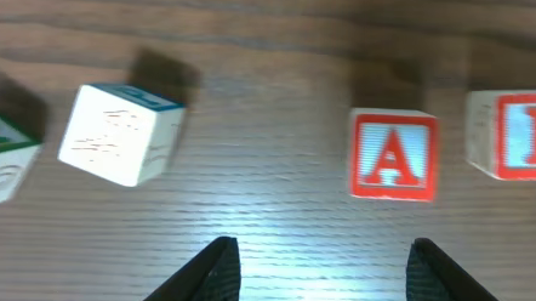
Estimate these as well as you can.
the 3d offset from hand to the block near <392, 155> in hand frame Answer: right by 1.0 inches, up by 0.0 inches, forward by 1.8 inches
